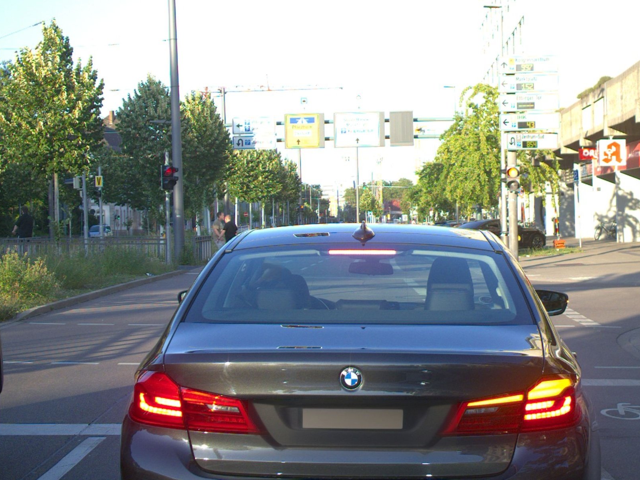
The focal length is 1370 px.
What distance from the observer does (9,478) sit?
8015 millimetres

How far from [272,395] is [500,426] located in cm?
77

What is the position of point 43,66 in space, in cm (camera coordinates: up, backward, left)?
(435, -3469, 697)

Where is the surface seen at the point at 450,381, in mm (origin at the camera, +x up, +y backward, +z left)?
(-455, -4456, -423)

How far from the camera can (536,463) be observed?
14.8 ft

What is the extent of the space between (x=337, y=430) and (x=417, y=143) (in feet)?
232

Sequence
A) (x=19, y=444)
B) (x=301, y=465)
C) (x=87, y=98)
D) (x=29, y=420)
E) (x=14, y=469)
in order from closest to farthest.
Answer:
(x=301, y=465) < (x=14, y=469) < (x=19, y=444) < (x=29, y=420) < (x=87, y=98)

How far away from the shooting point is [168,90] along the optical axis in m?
52.1

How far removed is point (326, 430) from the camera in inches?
183

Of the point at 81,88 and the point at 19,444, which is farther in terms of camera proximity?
the point at 81,88

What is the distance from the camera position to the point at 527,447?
15.0ft

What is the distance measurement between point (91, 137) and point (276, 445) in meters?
30.9

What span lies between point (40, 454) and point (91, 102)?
26.0m

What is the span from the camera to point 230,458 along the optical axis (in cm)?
461

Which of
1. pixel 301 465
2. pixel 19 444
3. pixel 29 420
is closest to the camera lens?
pixel 301 465

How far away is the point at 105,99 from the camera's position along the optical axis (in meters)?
34.8

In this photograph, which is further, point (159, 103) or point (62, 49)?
point (159, 103)

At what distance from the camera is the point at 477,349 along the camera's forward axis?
4780 mm

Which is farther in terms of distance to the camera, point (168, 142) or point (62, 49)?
point (168, 142)

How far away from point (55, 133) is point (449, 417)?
30603mm

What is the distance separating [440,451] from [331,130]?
70.9 meters

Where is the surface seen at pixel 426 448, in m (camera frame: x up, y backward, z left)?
(-0.68, -4.49, -0.35)

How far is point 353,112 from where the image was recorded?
2958 inches
